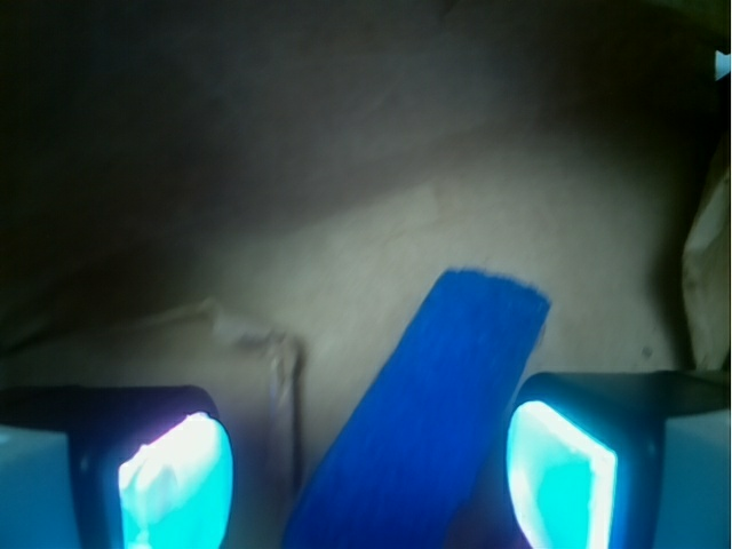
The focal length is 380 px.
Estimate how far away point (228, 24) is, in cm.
7.0
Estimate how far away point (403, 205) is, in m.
0.108
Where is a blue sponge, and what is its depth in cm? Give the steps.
Location: (390, 485)
Endpoints: (366, 394), (482, 460)
Size in pixels = sqrt((482 - 366)^2 + (460 - 394)^2) = 133 px
Actual size ≈ 2.7 cm
Distance = focal length * actual size / size in pixels = 380 * 2.7 / 133 = 7.7 cm
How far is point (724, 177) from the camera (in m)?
0.073
